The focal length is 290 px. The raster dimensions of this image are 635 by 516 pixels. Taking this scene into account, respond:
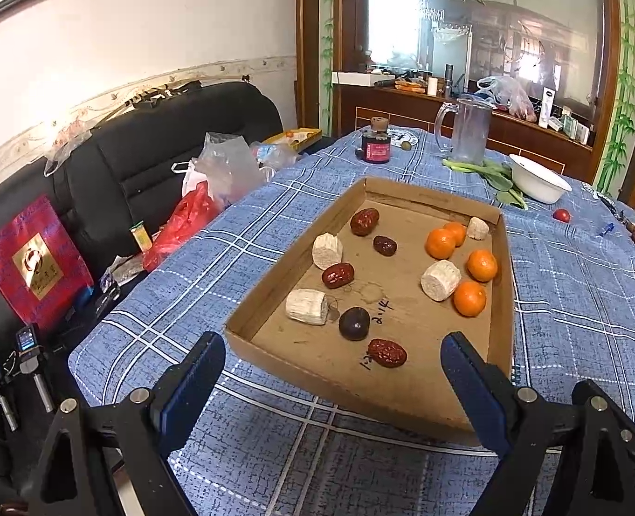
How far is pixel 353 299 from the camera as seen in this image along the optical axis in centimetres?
26.3

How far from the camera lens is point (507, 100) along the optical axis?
81.8 cm

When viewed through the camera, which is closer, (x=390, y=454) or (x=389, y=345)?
(x=390, y=454)

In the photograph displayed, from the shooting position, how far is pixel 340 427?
0.173 meters

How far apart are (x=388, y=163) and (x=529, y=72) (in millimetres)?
968

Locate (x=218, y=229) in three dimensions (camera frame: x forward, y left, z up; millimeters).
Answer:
(345, 125, 35)

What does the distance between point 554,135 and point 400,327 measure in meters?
1.072

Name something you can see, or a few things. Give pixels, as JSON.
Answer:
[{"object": "clear jug", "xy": [468, 131]}]

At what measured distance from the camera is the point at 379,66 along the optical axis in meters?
1.228

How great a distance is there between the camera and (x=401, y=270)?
0.292 meters

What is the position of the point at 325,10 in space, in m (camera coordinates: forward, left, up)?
(1.122, -0.020, 1.338)

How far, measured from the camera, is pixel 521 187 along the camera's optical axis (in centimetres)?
43.8

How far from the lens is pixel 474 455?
0.467 feet

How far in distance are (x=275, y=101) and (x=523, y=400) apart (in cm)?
176.0

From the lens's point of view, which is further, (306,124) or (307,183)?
(306,124)

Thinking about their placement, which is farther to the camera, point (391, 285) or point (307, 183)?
point (307, 183)

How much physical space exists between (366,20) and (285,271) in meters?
1.563

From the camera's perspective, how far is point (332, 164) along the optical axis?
0.512m
